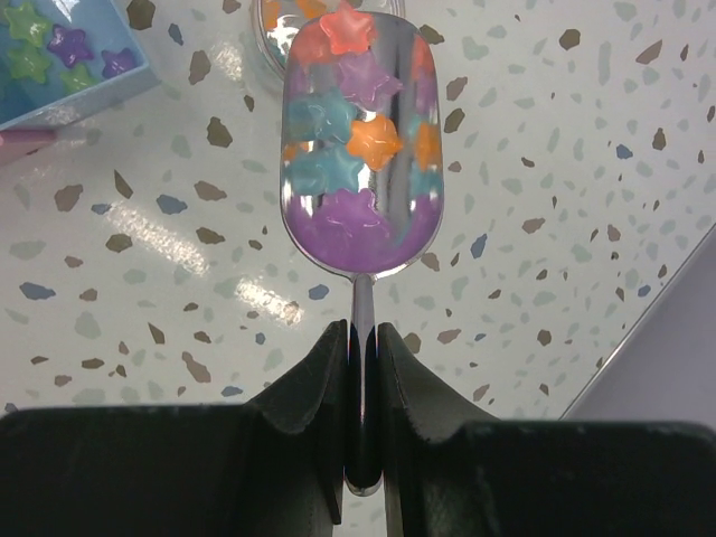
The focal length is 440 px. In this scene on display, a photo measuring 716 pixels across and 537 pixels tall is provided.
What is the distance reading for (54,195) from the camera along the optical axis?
0.270m

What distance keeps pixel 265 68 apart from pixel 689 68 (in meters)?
0.357

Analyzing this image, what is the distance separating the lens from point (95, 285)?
0.293 m

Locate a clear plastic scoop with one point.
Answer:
(395, 168)

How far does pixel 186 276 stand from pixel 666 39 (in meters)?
0.424

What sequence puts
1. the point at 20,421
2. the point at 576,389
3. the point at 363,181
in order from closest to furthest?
the point at 20,421, the point at 363,181, the point at 576,389

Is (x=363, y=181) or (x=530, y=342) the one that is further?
(x=530, y=342)

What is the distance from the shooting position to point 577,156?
36.8 cm

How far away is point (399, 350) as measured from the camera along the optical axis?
0.112 meters

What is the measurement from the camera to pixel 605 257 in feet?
1.345

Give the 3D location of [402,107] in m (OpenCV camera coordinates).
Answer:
(0.012, -0.055, 0.144)

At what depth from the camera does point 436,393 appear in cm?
8.6

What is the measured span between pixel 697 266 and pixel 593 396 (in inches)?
6.86

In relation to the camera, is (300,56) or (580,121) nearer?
(300,56)

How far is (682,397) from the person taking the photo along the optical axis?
1.373ft

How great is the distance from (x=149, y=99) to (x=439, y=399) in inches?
10.75

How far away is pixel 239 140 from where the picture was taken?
0.955 feet

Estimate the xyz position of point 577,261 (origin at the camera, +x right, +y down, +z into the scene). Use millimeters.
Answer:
(193, -13, 402)
